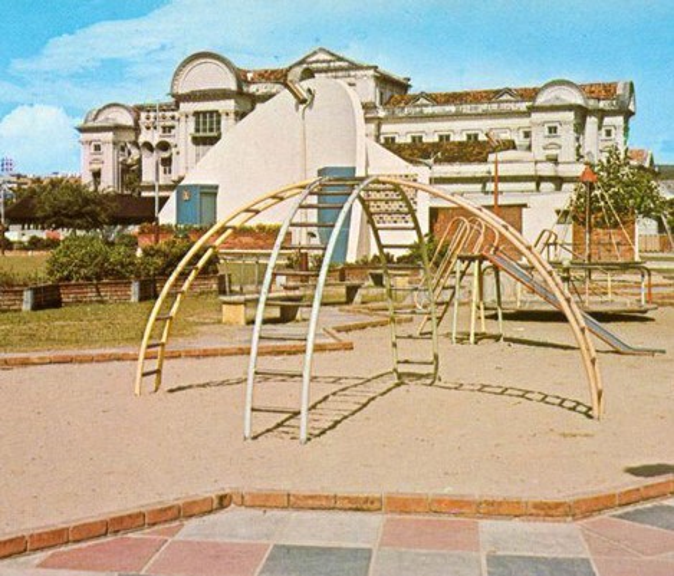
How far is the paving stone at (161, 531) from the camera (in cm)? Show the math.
Endpoints: (142, 534), (184, 526)
Physical size ~ 24.6 cm
Apparent size = sqrt((184 - 142)**2 + (534 - 526)**2) = 43 px
Focal length ~ 990 px
Depth = focal length * physical size / apparent size = 990 * 24.6 / 43 = 566.4 cm
